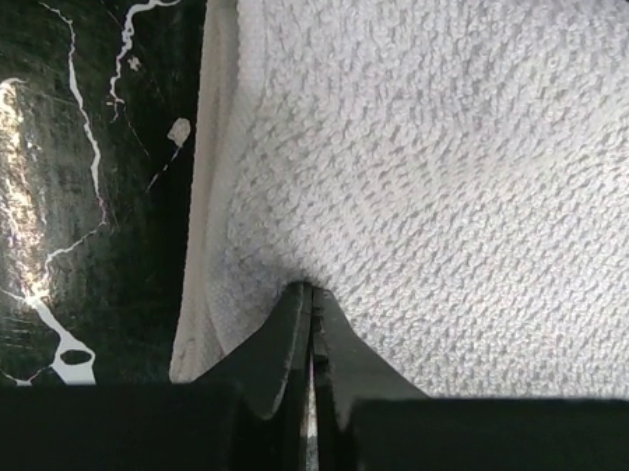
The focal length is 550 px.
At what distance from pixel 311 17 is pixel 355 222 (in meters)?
0.049

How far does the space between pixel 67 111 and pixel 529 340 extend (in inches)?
5.55

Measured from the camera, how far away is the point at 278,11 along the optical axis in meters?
0.110

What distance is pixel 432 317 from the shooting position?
6.00 inches

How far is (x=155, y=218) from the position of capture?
0.138m

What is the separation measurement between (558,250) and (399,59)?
7.5cm

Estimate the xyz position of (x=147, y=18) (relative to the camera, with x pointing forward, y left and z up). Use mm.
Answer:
(123, 38, 49)

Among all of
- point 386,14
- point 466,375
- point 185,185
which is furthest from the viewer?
point 466,375

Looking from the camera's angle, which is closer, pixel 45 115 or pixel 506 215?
pixel 45 115

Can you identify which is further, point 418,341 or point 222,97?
point 418,341

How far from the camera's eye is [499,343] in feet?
0.529

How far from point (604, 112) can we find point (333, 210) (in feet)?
0.236

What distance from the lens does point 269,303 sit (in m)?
0.139

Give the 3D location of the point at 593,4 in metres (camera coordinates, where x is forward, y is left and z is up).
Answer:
(0.126, -0.066, 0.054)

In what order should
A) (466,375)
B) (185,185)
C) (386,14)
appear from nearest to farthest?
(386,14)
(185,185)
(466,375)

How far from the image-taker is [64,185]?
0.424ft

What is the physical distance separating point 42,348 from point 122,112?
64 millimetres

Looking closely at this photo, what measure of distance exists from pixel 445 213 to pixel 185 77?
72mm

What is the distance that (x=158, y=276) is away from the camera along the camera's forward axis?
142 mm

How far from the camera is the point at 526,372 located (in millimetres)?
168

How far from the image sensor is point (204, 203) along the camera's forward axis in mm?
128

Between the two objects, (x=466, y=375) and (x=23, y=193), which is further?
(x=466, y=375)

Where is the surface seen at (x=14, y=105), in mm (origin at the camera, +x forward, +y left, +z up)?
(121, 67, 29)
